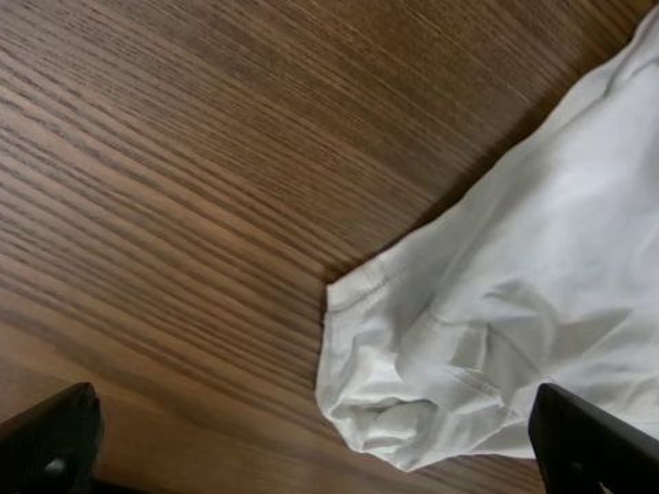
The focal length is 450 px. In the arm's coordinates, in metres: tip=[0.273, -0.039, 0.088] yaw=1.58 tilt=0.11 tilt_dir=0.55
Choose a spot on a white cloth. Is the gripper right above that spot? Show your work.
White cloth: pixel (573, 283)
Spot straight below the gripper: (303, 200)
Error right in the image ~ 0.119 m
Error up in the image ~ -0.037 m
Image right, in the arm's axes = (cos(yaw), sin(yaw)) = (cos(1.58), sin(1.58)) = (-0.009, 1.000)
Image up, in the arm's axes = (-sin(yaw), cos(yaw)) = (-1.000, -0.009)
Move = error right * image right + error up * image up = 0.119 * (-0.009, 1.000) + (-0.037) * (-1.000, -0.009) = (0.036, 0.119) m
Target = tip + move = (0.273, -0.039) + (0.036, 0.119) = (0.309, 0.080) m
Distance to move = sqrt(0.036**2 + 0.119**2) = 0.124 m
Lined up (within 0.02 m)? 0.124 >= 0.02, so no
